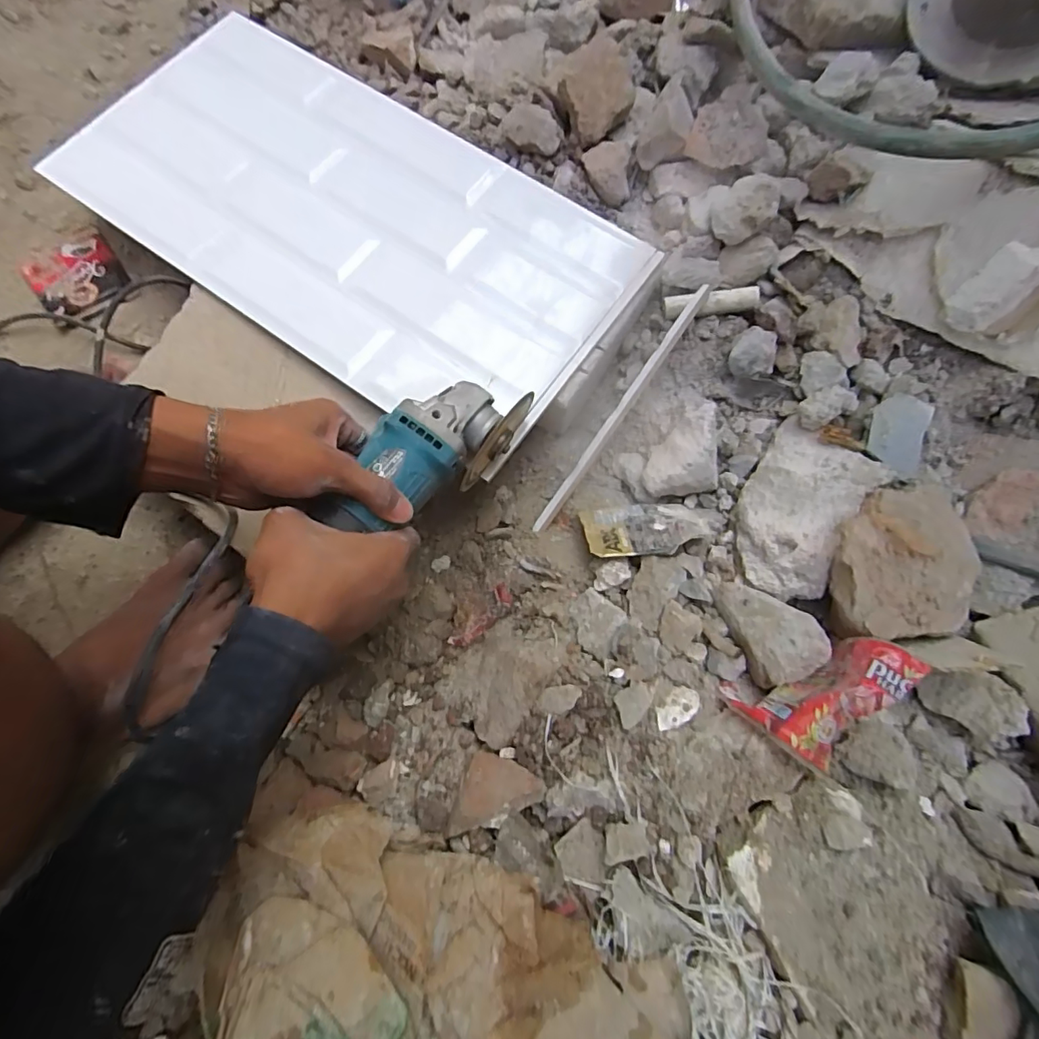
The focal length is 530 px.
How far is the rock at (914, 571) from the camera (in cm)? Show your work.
Opposite edges: (906, 487), (906, 638)
True span ≈ 11.9 cm
Span in the image = 638 − 487 = 151 px
Distance from the camera = focal length × true span ÷ span in the image = 530 × 11.9 ÷ 151 = 41.8 cm
